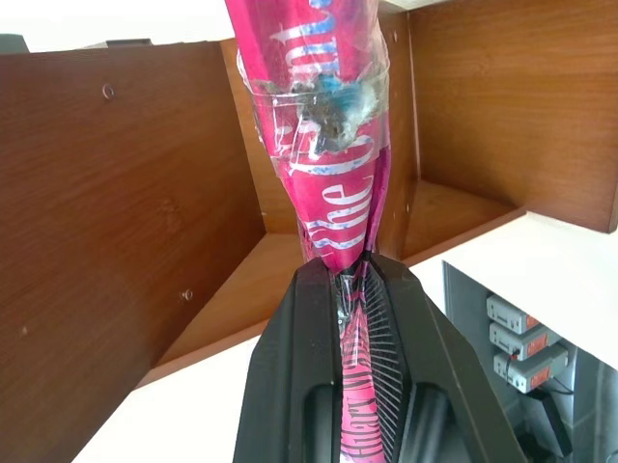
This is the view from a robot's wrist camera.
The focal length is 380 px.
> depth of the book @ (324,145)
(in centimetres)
7.1cm
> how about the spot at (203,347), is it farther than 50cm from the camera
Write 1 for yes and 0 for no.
0
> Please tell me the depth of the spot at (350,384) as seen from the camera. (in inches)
4.2in
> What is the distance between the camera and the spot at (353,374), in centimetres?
10.5cm
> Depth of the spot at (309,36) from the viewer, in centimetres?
6.3cm
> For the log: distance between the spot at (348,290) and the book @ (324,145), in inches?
1.5in
